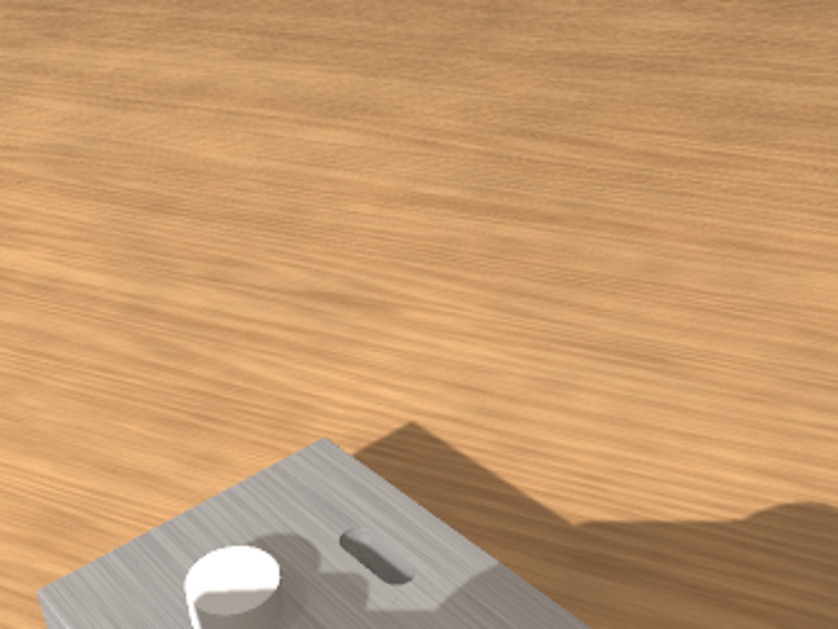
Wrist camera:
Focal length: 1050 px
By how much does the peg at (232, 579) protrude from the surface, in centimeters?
around 0.9 cm
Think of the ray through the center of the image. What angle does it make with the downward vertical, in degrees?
around 59 degrees
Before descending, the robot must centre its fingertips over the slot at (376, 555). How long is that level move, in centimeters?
around 6.2 cm
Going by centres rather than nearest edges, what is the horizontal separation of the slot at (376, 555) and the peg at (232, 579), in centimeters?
around 3.4 cm
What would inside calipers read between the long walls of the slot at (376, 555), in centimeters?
around 0.8 cm
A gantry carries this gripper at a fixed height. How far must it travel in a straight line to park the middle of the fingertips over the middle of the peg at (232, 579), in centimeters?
around 5.1 cm
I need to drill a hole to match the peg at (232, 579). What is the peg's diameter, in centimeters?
around 2.0 cm
